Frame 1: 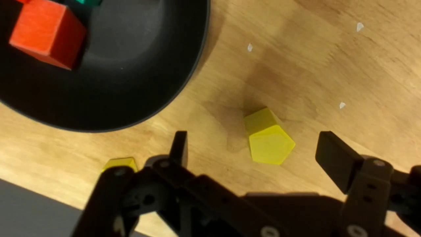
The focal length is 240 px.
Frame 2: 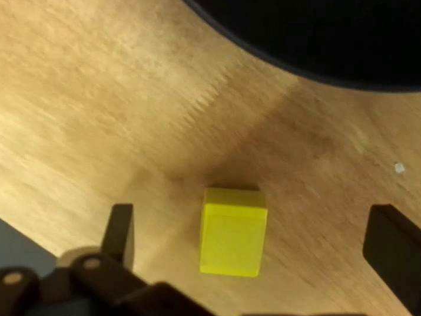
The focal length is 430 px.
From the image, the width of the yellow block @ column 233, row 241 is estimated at 1.1 inches.
